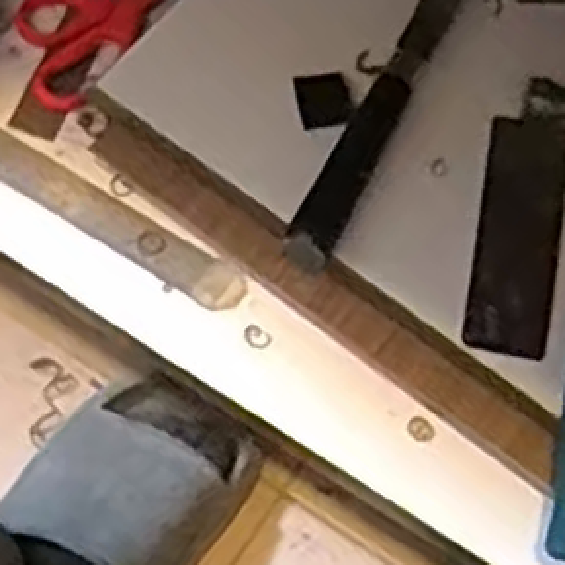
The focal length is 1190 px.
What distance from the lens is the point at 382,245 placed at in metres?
0.61

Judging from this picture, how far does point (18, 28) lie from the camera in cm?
69.9

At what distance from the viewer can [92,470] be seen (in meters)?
0.66

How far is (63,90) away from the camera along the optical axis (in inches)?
27.29

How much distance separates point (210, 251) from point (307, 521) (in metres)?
0.20

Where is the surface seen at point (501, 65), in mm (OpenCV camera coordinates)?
(118, -116, 656)

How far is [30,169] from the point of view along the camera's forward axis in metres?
0.67

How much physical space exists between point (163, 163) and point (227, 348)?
10.9cm

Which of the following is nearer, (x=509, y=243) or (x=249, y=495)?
(x=509, y=243)

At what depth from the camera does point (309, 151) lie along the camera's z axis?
626 millimetres

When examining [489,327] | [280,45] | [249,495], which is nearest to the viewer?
[489,327]

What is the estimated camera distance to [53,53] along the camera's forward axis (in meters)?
0.70

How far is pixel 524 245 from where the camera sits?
0.61 metres

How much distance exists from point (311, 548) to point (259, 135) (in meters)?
0.27

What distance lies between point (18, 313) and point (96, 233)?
0.15 meters

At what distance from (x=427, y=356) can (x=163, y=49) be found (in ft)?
0.72

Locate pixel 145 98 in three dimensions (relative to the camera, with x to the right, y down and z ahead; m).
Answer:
(-0.073, -0.097, 0.637)

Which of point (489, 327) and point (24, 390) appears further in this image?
point (24, 390)

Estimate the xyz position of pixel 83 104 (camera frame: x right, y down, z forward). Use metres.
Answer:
(-0.115, -0.102, 0.692)

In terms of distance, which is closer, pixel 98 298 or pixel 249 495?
pixel 98 298

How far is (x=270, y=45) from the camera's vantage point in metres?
0.66

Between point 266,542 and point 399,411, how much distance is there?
0.533 feet

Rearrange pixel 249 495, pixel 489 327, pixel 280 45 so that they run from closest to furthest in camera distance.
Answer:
1. pixel 489 327
2. pixel 280 45
3. pixel 249 495
